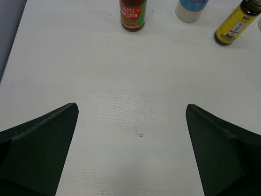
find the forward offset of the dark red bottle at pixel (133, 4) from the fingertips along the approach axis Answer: I'd say 8.6 inches.
